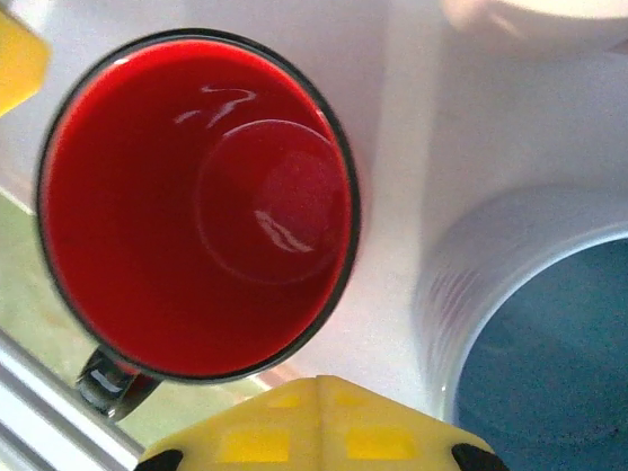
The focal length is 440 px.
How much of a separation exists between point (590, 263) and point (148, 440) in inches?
8.46

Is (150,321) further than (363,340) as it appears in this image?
No

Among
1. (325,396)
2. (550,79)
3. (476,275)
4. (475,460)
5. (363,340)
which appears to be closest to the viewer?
(475,460)

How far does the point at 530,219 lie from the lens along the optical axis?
0.400 ft

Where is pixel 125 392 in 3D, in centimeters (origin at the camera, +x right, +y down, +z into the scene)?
(-5.5, 4.6, 12.7)

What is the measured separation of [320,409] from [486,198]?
0.414 ft

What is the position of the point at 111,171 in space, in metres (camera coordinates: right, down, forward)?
(-0.063, -0.020, 0.135)

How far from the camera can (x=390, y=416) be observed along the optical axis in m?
0.073

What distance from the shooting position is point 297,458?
6.2cm

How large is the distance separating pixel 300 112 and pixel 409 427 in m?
0.115

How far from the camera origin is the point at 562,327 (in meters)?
0.167

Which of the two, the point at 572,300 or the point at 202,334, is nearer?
the point at 202,334

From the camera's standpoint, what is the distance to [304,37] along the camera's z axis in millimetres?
181

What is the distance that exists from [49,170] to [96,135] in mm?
16

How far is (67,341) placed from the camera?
8.89 inches

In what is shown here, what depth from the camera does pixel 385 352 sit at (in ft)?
0.616

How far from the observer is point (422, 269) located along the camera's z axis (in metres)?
0.181

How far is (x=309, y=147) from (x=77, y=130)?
0.269 ft

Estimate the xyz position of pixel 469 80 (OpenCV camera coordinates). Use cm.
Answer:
(6.0, -6.0, 16.9)

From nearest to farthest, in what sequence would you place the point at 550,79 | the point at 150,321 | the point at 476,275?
1. the point at 476,275
2. the point at 150,321
3. the point at 550,79

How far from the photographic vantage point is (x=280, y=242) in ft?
0.591

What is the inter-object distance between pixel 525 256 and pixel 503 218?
0.163ft

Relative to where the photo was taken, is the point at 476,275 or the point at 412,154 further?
the point at 412,154
